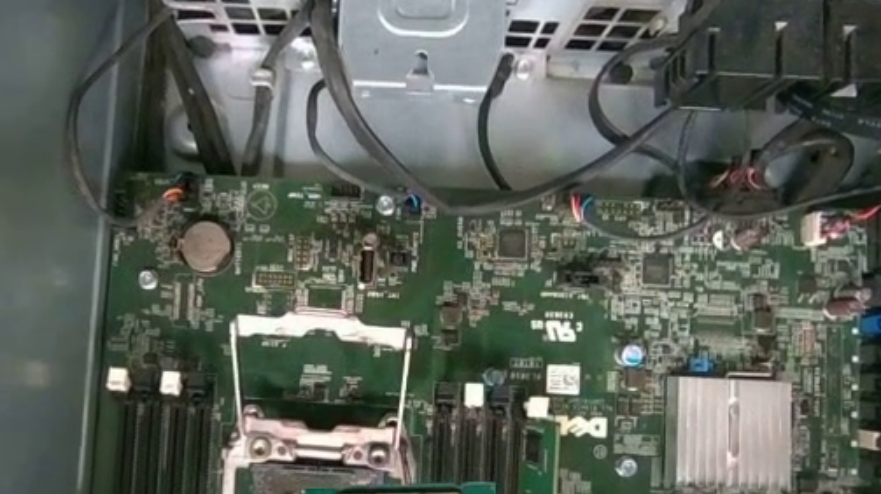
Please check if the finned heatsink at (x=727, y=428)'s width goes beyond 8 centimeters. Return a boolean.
false
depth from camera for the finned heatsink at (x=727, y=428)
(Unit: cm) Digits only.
26
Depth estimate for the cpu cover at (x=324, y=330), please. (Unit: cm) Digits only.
28
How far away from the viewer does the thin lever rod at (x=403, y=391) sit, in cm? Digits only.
27
